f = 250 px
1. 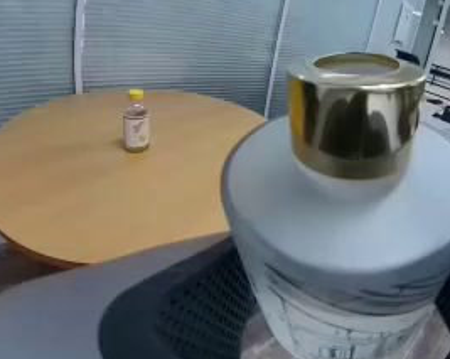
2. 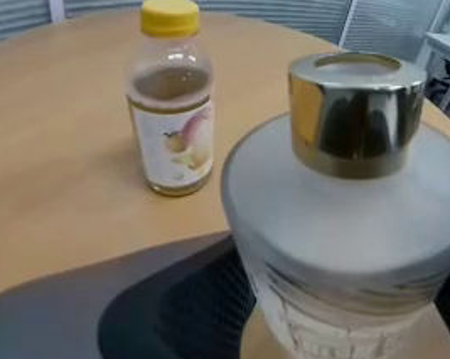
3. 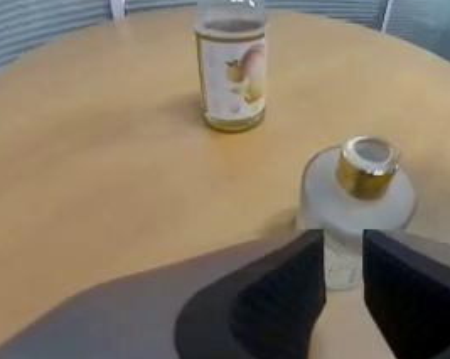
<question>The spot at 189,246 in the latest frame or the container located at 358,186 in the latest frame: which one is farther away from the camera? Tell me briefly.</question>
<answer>The spot at 189,246 in the latest frame is further away.</answer>
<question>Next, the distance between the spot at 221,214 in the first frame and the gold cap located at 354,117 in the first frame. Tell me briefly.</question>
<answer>Somewhere around 57.7 cm.</answer>
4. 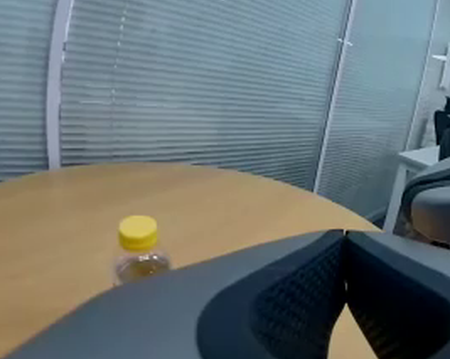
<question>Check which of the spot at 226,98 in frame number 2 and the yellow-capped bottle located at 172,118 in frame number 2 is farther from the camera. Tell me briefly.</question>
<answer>The spot at 226,98 in frame number 2.</answer>
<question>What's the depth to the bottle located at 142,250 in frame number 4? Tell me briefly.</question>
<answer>29.2 cm or so.</answer>
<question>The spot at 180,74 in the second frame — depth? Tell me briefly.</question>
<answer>The spot at 180,74 in the second frame sits about 18.7 cm away.</answer>
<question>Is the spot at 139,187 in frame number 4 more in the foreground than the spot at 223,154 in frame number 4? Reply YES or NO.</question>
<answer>YES</answer>
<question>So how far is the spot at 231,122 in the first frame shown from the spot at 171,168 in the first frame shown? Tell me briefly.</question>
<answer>It comes to 38.5 cm.</answer>
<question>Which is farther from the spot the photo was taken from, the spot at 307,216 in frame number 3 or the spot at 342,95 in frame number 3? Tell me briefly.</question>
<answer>That would be the spot at 342,95 in frame number 3.</answer>
